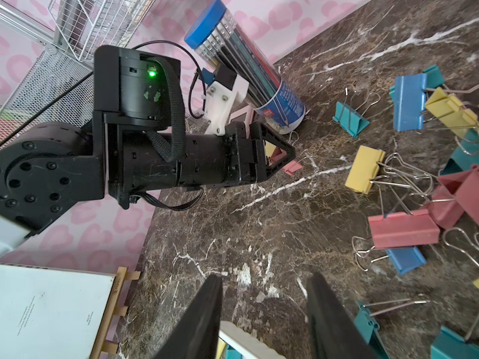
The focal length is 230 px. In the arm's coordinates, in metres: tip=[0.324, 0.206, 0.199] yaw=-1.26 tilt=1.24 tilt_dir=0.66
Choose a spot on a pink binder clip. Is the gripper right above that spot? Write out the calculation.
Pink binder clip: at (402, 229)
Spot straight below the gripper: (406, 314)
Gap right in the picture ≈ 0.028 m
Gap up in the picture ≈ 0.056 m
Picture right, in the arm's axes = (cos(yaw), sin(yaw)) = (cos(-1.26), sin(-1.26)) = (0.306, -0.952)
Picture up, in the arm's axes = (-sin(yaw), cos(yaw)) = (0.952, 0.306)
Move = gap right * picture right + gap up * picture up = 0.028 * (0.306, -0.952) + 0.056 * (0.952, 0.306) = (0.062, -0.010) m
Target = tip + move = (0.324, 0.206) + (0.062, -0.010) = (0.386, 0.196) m
Distance to move = sqrt(0.062^2 + (-0.010)^2) = 0.063 m
Lined up (within 0.02 m)? 0.063 >= 0.02, so no
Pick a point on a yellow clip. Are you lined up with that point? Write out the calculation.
Yellow clip: at (364, 169)
Spot straight below the gripper: (406, 314)
Gap right in the picture ≈ 0.006 m (measured parallel to the ground, though from here the point appears left of the landing spot)
Gap up in the picture ≈ 0.131 m
Picture right, in the arm's axes = (cos(yaw), sin(yaw)) = (cos(-1.26), sin(-1.26)) = (0.306, -0.952)
Picture up, in the arm's axes = (-sin(yaw), cos(yaw)) = (0.952, 0.306)
Move = gap right * picture right + gap up * picture up = 0.006 * (0.306, -0.952) + 0.131 * (0.952, 0.306) = (0.127, 0.034) m
Target = tip + move = (0.324, 0.206) + (0.127, 0.034) = (0.451, 0.240) m
Distance to move = sqrt(0.127^2 + 0.034^2) = 0.131 m
Lined up (within 0.02 m)? 0.131 >= 0.02, so no
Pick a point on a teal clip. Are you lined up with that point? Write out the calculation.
Teal clip: at (433, 70)
Spot straight below the gripper: (406, 314)
Gap right in the picture ≈ 0.107 m
Gap up in the picture ≈ 0.204 m
Picture right, in the arm's axes = (cos(yaw), sin(yaw)) = (cos(-1.26), sin(-1.26)) = (0.306, -0.952)
Picture up, in the arm's axes = (-sin(yaw), cos(yaw)) = (0.952, 0.306)
Move = gap right * picture right + gap up * picture up = 0.107 * (0.306, -0.952) + 0.204 * (0.952, 0.306) = (0.227, -0.039) m
Target = tip + move = (0.324, 0.206) + (0.227, -0.039) = (0.551, 0.167) m
Distance to move = sqrt(0.227^2 + (-0.039)^2) = 0.230 m
Lined up (within 0.02 m)? 0.230 >= 0.02, so no
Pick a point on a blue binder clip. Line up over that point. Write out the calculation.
Blue binder clip: at (409, 84)
Spot straight below the gripper: (406, 314)
Gap right in the picture ≈ 0.080 m
Gap up in the picture ≈ 0.171 m
Picture right, in the arm's axes = (cos(yaw), sin(yaw)) = (cos(-1.26), sin(-1.26)) = (0.306, -0.952)
Picture up, in the arm's axes = (-sin(yaw), cos(yaw)) = (0.952, 0.306)
Move = gap right * picture right + gap up * picture up = 0.080 * (0.306, -0.952) + 0.171 * (0.952, 0.306) = (0.187, -0.024) m
Target = tip + move = (0.324, 0.206) + (0.187, -0.024) = (0.511, 0.182) m
Distance to move = sqrt(0.187^2 + (-0.024)^2) = 0.189 m
Lined up before moving (within 0.02 m)? 0.189 >= 0.02, so no
